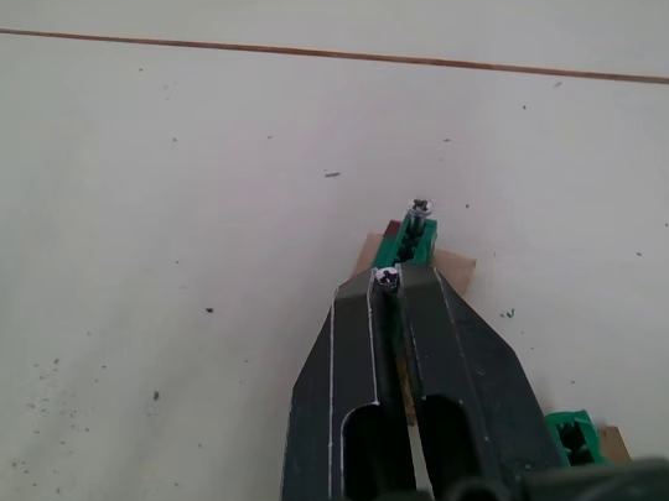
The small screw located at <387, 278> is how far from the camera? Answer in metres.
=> 0.088 m
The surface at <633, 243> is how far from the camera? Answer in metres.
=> 0.115 m
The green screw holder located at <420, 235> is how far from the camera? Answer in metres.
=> 0.099 m
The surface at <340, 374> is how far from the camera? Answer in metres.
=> 0.067 m
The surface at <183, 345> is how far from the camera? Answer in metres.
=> 0.106 m
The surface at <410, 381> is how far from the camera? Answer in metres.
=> 0.067 m
